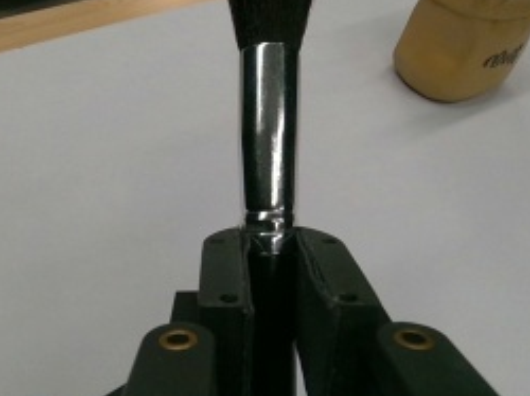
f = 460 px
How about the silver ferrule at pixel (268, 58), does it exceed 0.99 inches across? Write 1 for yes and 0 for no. 0
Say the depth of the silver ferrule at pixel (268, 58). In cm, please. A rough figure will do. 9
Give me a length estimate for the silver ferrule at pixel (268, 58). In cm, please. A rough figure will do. 4
